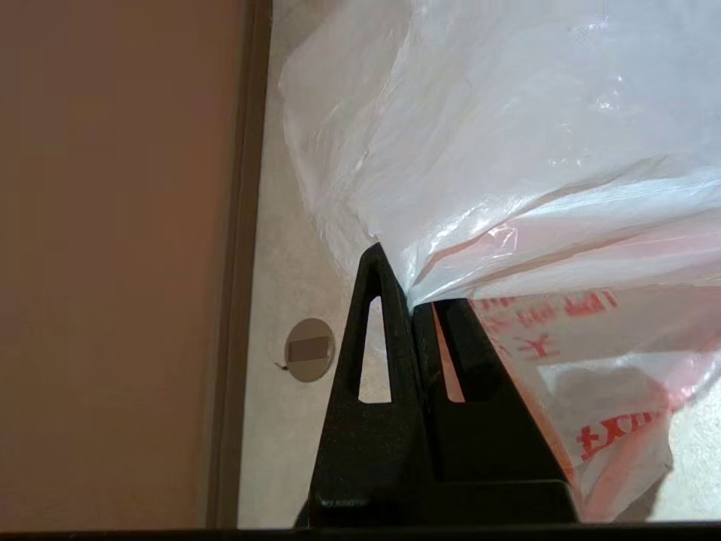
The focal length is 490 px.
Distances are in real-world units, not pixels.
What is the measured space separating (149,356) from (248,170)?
251 millimetres

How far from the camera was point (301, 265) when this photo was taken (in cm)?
50.5

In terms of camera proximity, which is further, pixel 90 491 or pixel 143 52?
pixel 143 52

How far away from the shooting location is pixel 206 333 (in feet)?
1.609

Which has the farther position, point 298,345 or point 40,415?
point 298,345

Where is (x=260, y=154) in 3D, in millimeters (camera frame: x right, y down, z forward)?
(-119, -138, 581)

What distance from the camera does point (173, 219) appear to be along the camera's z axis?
478 mm

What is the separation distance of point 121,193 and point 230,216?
0.139m

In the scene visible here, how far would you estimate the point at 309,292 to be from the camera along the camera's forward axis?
493mm

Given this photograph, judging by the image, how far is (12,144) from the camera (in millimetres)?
352

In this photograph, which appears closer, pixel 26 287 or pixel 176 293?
pixel 26 287

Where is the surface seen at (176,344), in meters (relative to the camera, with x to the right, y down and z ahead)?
(-0.174, 0.070, 0.456)

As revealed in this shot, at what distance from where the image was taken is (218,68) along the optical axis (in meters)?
0.559

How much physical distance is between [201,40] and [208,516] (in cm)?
49.6

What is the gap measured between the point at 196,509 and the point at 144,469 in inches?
2.77

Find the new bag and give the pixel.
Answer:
(551, 150)

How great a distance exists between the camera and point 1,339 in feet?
1.075

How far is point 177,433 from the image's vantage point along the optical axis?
43.9 cm
